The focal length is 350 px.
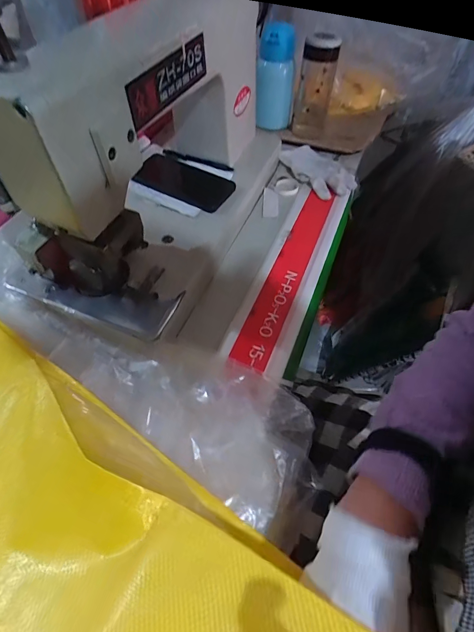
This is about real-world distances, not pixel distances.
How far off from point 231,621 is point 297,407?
8.69 inches

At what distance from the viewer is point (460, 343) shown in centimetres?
31.2

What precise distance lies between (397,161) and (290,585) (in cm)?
102.5

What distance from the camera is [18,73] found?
0.280m

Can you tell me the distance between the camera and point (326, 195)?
2.198ft

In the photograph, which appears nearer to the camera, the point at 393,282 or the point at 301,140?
the point at 301,140

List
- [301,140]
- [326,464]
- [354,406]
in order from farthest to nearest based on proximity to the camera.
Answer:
[301,140] → [354,406] → [326,464]

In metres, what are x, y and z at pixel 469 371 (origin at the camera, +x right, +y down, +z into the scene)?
(0.198, 0.047, 0.301)

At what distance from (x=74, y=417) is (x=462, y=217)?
3.239ft

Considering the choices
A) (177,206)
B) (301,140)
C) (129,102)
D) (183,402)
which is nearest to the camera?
(129,102)

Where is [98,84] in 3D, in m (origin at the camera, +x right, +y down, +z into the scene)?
(-0.122, -0.204, 0.312)

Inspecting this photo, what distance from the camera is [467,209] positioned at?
0.876 meters

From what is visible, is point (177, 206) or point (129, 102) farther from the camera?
point (177, 206)

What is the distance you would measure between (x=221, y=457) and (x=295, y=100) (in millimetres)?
727

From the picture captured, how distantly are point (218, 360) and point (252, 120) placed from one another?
483mm

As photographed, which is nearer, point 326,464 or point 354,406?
point 326,464

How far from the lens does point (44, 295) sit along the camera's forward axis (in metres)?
0.470

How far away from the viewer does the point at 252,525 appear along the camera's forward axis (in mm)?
328

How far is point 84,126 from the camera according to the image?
305 mm

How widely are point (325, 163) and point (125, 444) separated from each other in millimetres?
632

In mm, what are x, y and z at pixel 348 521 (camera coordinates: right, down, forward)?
(81, 149, 256)

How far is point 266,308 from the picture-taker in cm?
50.9

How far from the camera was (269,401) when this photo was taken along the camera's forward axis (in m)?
0.421
